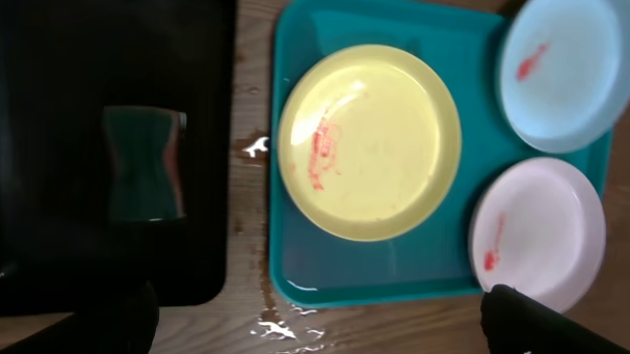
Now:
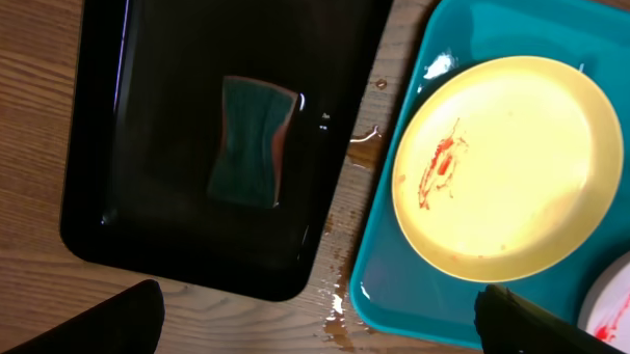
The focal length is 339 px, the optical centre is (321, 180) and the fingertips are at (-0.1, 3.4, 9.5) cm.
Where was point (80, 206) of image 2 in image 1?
out of view
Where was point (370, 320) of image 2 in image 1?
[299, 302]
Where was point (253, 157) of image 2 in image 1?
[147, 176]
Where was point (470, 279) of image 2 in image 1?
[374, 239]
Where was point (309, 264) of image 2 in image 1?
[225, 262]
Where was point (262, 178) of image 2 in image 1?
[160, 192]
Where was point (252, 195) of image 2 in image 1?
[154, 211]
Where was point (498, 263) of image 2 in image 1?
[393, 220]
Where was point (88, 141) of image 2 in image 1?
out of view
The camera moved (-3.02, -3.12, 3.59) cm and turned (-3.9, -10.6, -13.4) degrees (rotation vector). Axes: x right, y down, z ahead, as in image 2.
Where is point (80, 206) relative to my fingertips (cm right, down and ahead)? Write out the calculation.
Same point in image 1: out of view, so can't triangulate
Depth ≈ 25.2 cm
Right of the camera ≈ -18.1 cm
Down from the camera ≈ 1.9 cm
From the fingertips = (right, down, depth) − fingertips = (-18.1, 1.9, 25.2) − (-0.1, 3.4, 9.5) = (-18.0, -1.5, 15.7) cm
If I closed now, would that point be between the fingertips? no
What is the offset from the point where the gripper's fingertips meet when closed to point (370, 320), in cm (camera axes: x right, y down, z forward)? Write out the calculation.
Same point in image 1: (299, 302)
Lens distortion: small
Corrected for the turn = (299, 302) rotated by (3.9, 10.6, 13.4) degrees = (337, 275)
Disparity in y = 275 − 320 = -45 px
Pixels from centre = 275 − 180 = 95 px
Depth = (focal length × move down − pixels from centre × move ahead) ÷ disparity = (339 × (-3.12) − 95 × 3.59) ÷ (-45) = (-1057.68 − 341.05) ÷ (-45) = -1398.73 ÷ (-45) = 31.1 cm
Right of the camera = (x − centre x) × depth ÷ focal length = (370 − 321) × 31.1 ÷ 339 = 4.5 cm
Down from the camera = (y − centre y) × depth ÷ focal length = (320 − 180) × 31.1 ÷ 339 = 12.8 cm
From the fingertips = (right, down, depth) − fingertips = (4.5, 12.8, 31.1) − (-0.1, 3.4, 9.5) = (4.6, 9.4, 21.6) cm
If I closed now, would that point be between the fingertips? no
